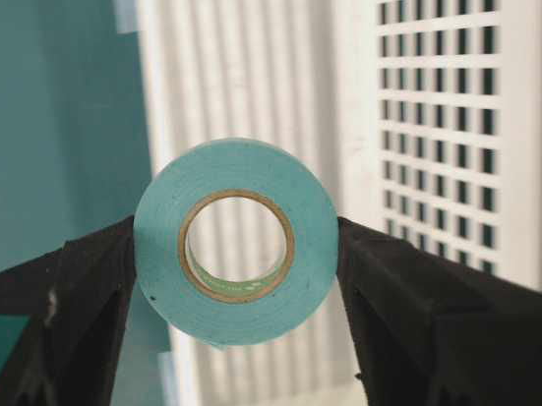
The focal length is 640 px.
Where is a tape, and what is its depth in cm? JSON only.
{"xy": [217, 311], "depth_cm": 15.9}
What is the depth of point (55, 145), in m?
0.32
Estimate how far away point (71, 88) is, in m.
0.32
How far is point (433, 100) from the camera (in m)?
0.28
